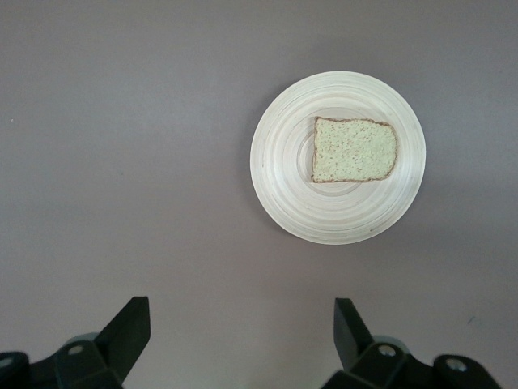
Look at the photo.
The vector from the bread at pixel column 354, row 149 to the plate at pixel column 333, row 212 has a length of 4.7 inches.
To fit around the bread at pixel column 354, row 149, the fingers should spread 5.6 inches.
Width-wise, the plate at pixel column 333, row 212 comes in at 11.9 inches.
